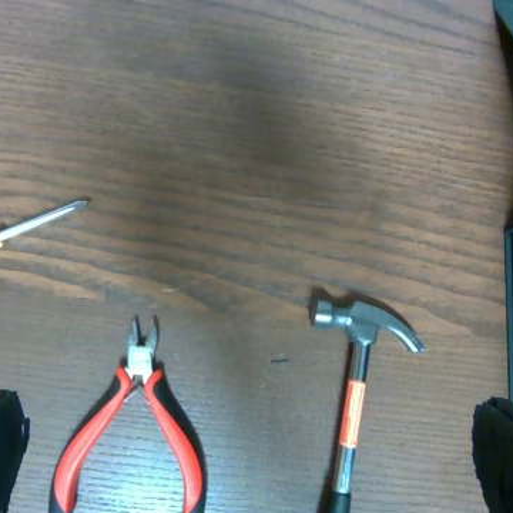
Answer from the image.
Q: how far from the hammer near (364, 318) are the gripper tips right now
(in meters)
A: approx. 0.183 m
Q: In this image, how far are the gripper's fingertips from the pliers near (138, 372), in meters?
A: approx. 0.167 m
